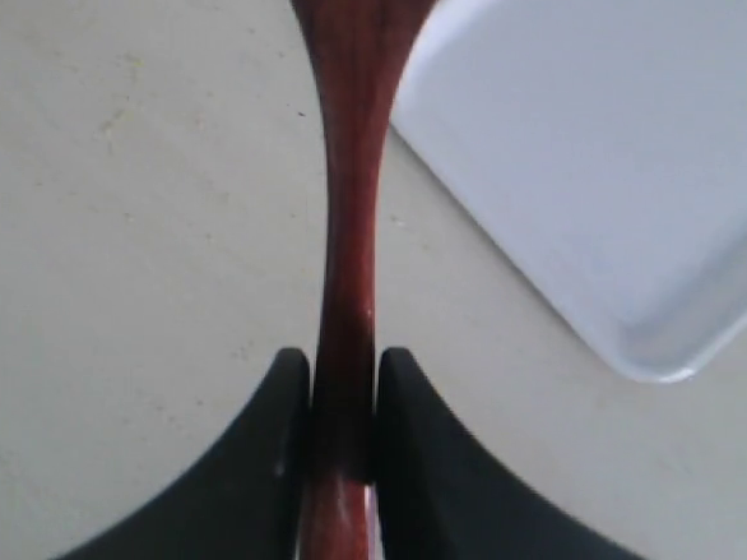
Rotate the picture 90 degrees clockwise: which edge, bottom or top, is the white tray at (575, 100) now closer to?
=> Bottom
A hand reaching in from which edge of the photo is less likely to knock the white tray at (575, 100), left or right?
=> Left
